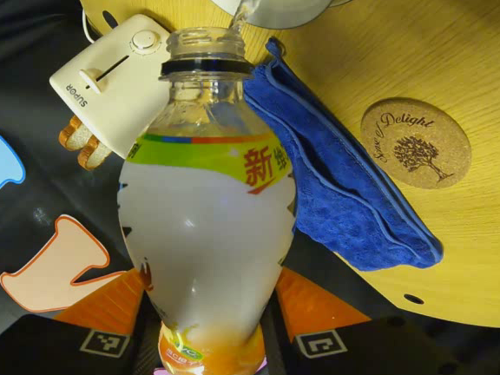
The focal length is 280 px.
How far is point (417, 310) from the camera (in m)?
0.45
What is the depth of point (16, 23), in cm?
64.6
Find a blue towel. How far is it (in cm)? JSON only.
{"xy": [358, 217], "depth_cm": 30.9}
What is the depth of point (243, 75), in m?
0.10
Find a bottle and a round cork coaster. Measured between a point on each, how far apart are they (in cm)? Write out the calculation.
Bottle: pixel (207, 178), depth ≈ 8.4 cm
Round cork coaster: pixel (411, 137), depth ≈ 18.6 cm
Difference in the image plane ≈ 16.4 cm
Depth difference = 18.6 − 8.4 = 10.2 cm
Straight-line distance = √(difference in the image plane² + depth difference²) = √(16.4² + 10.2²) = 19.3 cm
